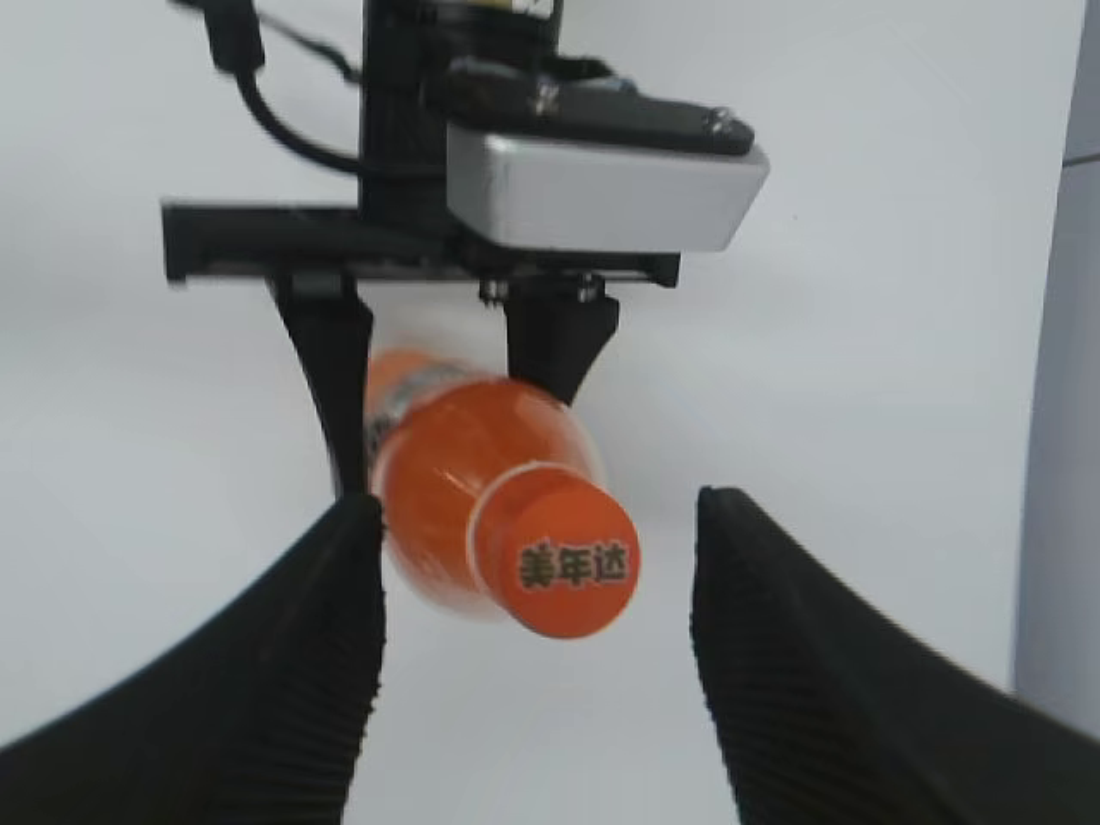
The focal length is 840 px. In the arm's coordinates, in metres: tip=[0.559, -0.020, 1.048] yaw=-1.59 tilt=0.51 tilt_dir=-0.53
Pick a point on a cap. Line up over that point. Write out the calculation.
Cap: pixel (561, 556)
Where the gripper would land: (478, 513)
Gap right in the image ≈ 0.013 m
Gap up in the image ≈ -0.008 m
Image right, in the arm's axes = (cos(yaw), sin(yaw)) = (cos(-1.59), sin(-1.59)) = (-0.019, -1.000)
Image up, in the arm's axes = (-sin(yaw), cos(yaw)) = (1.000, -0.019)
Move = gap right × image right + gap up × image up = 0.013 × (-0.019, -1.000) + (-0.008) × (1.000, -0.019) = (-0.008, -0.013) m
Target = tip + move = (0.559, -0.020) + (-0.008, -0.013) = (0.551, -0.033) m
Distance to move = √((-0.008)² + (-0.013)²) = 0.015 m
Already lined up (within 0.02 m)? 0.015 < 0.02, so yes
